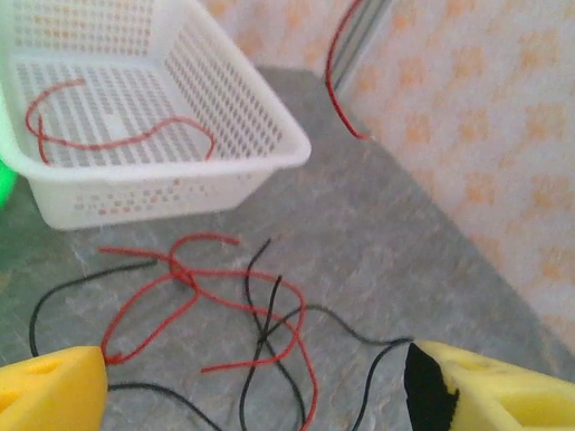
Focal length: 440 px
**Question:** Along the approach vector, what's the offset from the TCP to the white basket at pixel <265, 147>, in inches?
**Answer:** 14.2

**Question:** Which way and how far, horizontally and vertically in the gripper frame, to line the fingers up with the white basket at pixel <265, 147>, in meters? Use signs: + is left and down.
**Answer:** -0.011, 0.072

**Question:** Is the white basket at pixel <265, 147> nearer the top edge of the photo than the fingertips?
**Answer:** yes

